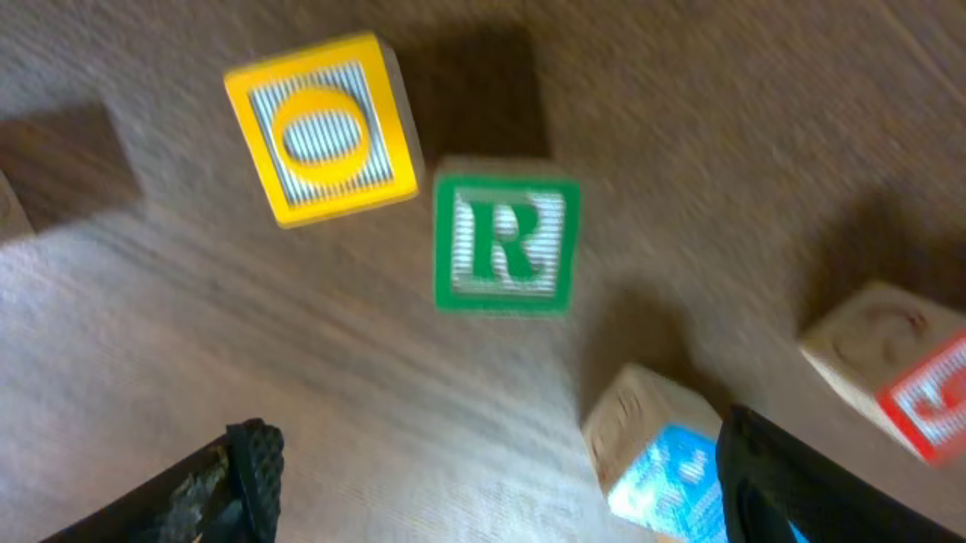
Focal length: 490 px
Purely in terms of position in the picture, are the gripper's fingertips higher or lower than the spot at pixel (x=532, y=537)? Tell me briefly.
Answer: The gripper's fingertips are higher in the picture.
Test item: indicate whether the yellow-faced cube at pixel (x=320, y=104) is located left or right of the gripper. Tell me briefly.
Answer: left
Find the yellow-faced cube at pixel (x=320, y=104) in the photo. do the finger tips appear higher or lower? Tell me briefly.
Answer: The finger tips are lower in the photo.
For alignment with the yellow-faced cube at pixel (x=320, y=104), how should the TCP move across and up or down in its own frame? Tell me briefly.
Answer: It's 1.2 in to the left and 2.4 in up.
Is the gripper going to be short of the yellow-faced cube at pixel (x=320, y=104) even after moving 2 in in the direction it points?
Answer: No.
